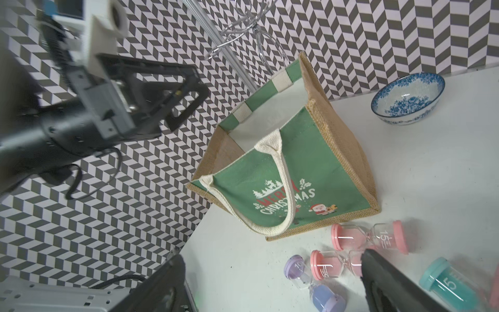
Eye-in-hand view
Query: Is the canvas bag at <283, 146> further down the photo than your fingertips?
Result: no
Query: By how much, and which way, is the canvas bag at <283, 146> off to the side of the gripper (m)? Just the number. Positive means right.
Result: 0.026
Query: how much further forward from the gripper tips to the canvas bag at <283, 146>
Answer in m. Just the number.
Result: 0.148
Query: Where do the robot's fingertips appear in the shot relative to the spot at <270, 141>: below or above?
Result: below
